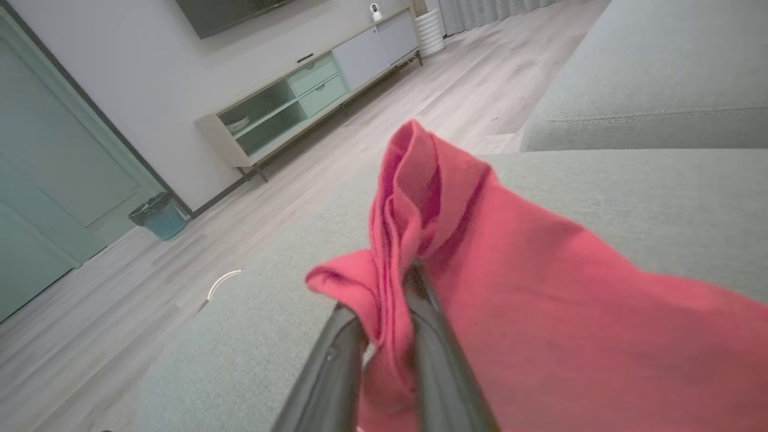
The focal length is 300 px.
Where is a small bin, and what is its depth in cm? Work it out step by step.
Position in the image: (157, 214)
Opposite edges: (147, 228), (176, 204)
Size in pixels = √((176 − 147)² + (228 − 204)²) = 38 px
Actual size ≈ 22.7 cm
Depth = focal length × actual size / size in pixels = 300 × 22.7 / 38 = 179.2 cm
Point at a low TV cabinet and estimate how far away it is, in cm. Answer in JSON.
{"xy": [312, 89], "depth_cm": 210.1}
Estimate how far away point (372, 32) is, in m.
2.33
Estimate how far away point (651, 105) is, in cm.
35.8
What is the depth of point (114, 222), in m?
2.12
